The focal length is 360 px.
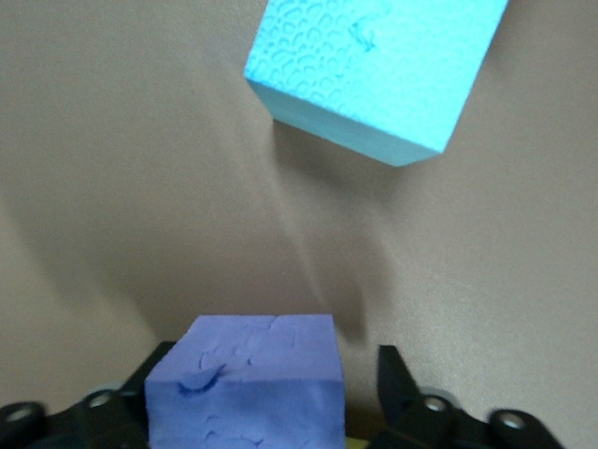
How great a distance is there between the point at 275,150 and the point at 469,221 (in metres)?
0.092

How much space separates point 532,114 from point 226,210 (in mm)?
139

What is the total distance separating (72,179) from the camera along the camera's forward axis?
0.163 meters

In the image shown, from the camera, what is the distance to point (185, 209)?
0.536 ft

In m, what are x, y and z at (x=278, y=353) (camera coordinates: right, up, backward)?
(-0.008, -0.043, -0.125)

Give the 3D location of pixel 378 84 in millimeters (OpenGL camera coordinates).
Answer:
(21, 38, -97)

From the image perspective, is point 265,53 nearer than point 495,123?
Yes

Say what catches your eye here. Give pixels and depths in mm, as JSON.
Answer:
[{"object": "purple block", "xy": [252, 374], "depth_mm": 111}]

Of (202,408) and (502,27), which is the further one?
(502,27)

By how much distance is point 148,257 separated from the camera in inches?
6.55

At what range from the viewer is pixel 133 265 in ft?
0.548

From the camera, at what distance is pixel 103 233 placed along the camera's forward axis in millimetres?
166

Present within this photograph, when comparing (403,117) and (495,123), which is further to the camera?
(495,123)

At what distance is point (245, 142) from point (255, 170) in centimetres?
1.3

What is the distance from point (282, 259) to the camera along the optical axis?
0.165m

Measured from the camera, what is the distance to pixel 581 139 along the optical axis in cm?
15.5

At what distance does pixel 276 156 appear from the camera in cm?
15.9

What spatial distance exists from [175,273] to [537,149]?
17.0cm
